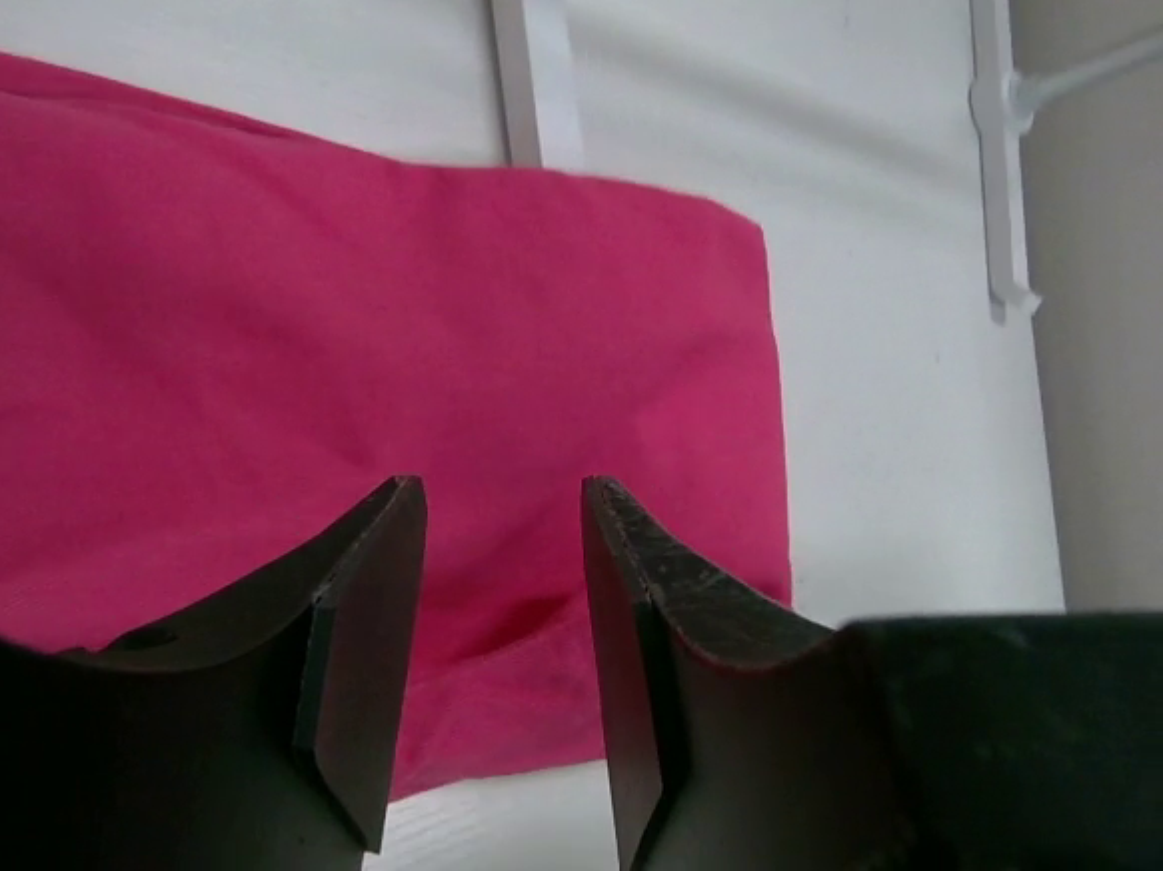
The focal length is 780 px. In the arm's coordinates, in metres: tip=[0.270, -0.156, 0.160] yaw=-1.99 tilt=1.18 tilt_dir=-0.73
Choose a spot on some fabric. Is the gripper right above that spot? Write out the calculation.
Fabric: pixel (178, 322)
Going straight down, the gripper lands at: (267, 515)
Error right in the picture ≈ -0.033 m
Error up in the picture ≈ 0.061 m
Picture right, in the arm's axes = (cos(yaw), sin(yaw)) = (cos(-1.99), sin(-1.99)) = (-0.407, -0.913)
Picture up, in the arm's axes = (-sin(yaw), cos(yaw)) = (0.913, -0.407)
Move = error right × picture right + error up × picture up = -0.033 × (-0.407, -0.913) + 0.061 × (0.913, -0.407) = (0.069, 0.005) m
Goal = tip + move = (0.270, -0.156) + (0.069, 0.005) = (0.339, -0.151) m
Length of the move = √(0.069² + 0.005²) = 0.069 m
Lined up (within 0.02 m)? 0.069 ≥ 0.02, so no
